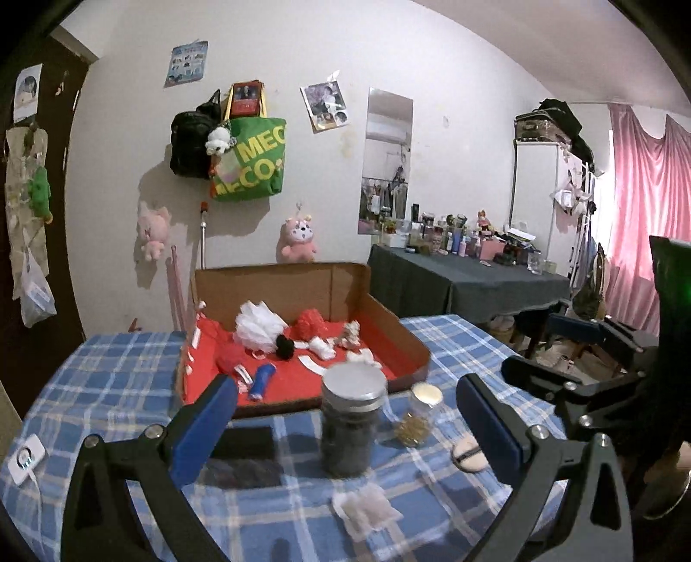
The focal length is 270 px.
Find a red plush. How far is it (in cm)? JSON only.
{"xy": [310, 324], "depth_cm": 49.4}
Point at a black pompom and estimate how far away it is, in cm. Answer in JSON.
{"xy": [284, 346], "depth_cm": 43.3}
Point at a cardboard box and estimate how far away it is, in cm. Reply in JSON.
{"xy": [337, 289], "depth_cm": 57.3}
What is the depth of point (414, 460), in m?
0.27
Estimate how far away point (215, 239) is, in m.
1.19
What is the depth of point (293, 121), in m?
1.10
